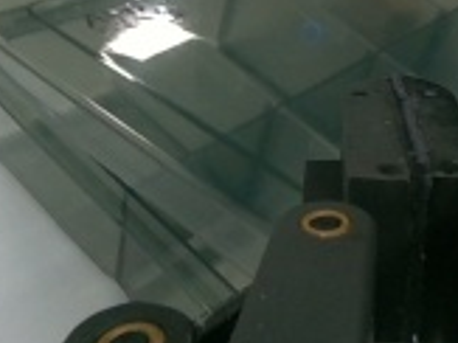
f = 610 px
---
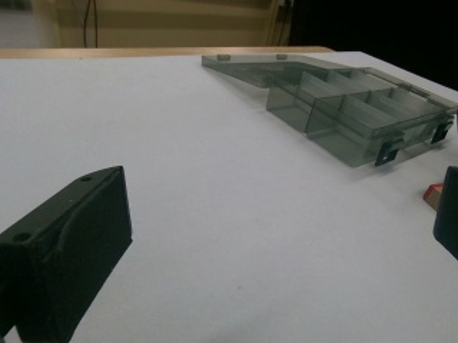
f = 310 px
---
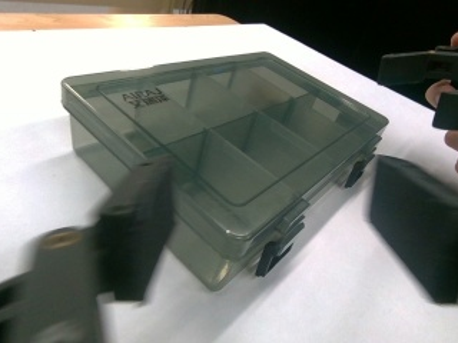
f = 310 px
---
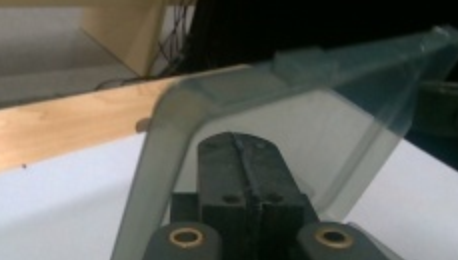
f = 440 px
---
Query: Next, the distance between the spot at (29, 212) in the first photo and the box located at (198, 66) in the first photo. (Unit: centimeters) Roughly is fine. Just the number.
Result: 6
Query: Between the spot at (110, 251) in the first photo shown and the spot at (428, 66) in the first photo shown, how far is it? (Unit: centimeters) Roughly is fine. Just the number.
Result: 11
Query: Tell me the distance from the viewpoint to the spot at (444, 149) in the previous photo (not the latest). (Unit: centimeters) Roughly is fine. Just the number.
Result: 35
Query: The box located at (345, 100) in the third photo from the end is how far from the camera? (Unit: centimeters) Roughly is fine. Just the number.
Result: 31
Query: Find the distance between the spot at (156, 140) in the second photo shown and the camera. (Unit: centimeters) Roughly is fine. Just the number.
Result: 26
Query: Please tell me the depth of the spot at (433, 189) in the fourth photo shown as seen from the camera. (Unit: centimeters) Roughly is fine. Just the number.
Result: 45
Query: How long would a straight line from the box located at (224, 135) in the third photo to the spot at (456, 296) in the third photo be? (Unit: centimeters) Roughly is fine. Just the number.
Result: 14
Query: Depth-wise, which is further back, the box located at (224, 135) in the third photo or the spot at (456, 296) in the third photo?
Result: box located at (224, 135) in the third photo
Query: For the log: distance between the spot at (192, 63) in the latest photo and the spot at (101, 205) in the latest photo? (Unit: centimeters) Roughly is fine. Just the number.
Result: 127
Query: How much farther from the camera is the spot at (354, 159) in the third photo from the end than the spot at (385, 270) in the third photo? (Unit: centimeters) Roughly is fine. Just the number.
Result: 8
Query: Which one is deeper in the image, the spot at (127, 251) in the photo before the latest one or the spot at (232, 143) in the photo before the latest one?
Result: spot at (232, 143) in the photo before the latest one
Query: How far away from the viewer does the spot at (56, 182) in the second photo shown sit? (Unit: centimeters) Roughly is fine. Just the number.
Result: 20
